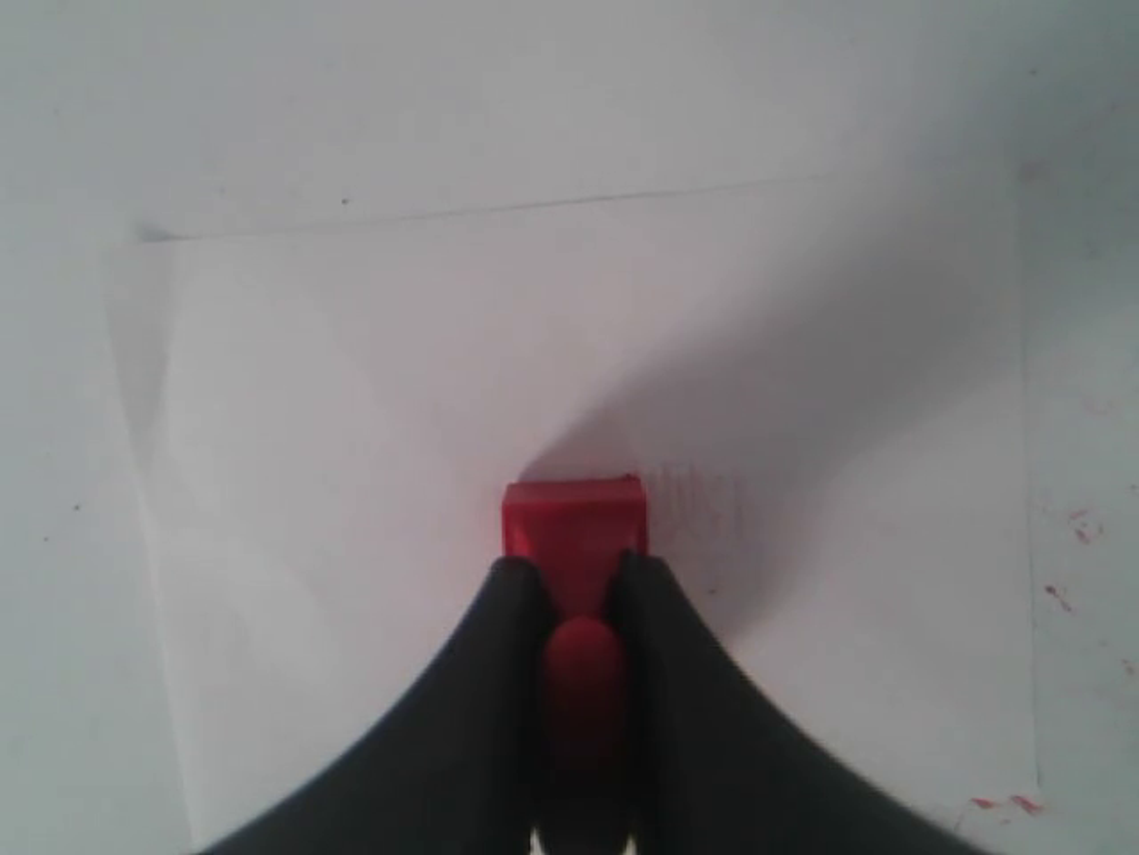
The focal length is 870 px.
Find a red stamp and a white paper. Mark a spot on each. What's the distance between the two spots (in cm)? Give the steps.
Red stamp: at (572, 522), depth ≈ 11.9 cm
White paper: at (372, 446), depth ≈ 12.6 cm
Difference in the image plane ≈ 3.0 cm
Depth difference = 12.6 - 11.9 = 0.7 cm
Distance = √(difference in the image plane² + depth difference²) = √(3.0² + 0.7²) = 3.1 cm
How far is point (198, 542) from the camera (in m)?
0.13
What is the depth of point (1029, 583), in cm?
13.0
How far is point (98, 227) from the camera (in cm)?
12.2
